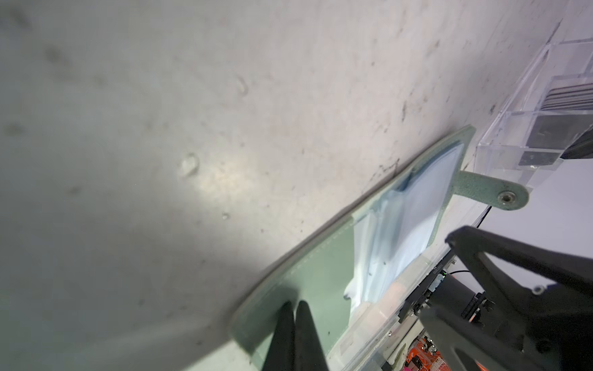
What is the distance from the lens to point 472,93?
0.106 m

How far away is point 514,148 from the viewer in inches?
7.16

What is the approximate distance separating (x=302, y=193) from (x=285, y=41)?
0.036 m

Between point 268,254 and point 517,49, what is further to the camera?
point 517,49

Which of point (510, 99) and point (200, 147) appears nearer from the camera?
point (200, 147)

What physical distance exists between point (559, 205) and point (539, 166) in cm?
50.9

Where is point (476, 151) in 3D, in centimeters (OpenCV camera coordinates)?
(14.4, -2.5, 18.2)

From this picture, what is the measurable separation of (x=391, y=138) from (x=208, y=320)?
0.079 metres

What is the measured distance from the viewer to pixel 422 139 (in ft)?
0.317

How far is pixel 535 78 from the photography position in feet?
0.568

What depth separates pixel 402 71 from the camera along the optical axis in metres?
0.066

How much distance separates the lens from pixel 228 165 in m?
0.047

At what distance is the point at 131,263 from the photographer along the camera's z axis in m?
0.045

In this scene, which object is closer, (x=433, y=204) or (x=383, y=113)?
(x=383, y=113)

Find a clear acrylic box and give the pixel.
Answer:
(511, 125)

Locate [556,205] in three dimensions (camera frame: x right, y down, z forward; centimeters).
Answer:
(58.4, 4.2, 51.2)

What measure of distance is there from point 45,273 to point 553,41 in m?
0.274

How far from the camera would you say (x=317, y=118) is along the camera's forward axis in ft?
0.182
